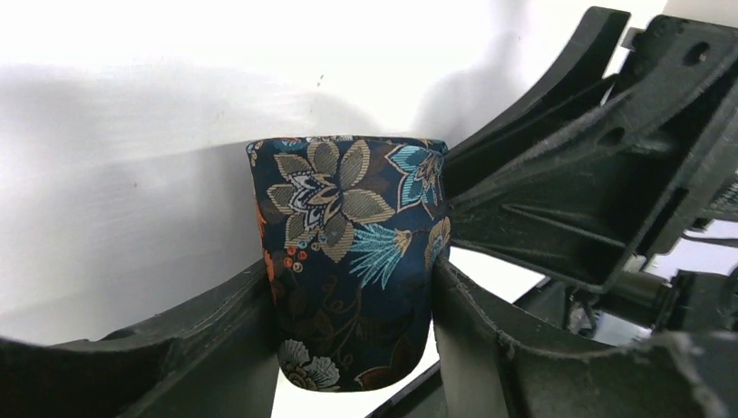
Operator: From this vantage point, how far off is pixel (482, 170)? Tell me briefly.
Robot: Approximately 192 millimetres.
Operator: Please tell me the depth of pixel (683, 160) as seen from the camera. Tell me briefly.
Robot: About 134 millimetres from the camera.
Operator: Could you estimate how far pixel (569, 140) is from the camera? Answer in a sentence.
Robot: It's about 148 millimetres away.
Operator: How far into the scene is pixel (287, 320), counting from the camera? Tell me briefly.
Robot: About 113 millimetres from the camera.
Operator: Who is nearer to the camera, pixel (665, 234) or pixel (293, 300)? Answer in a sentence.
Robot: Pixel (293, 300) sits closer.
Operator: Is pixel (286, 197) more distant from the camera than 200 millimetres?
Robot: no
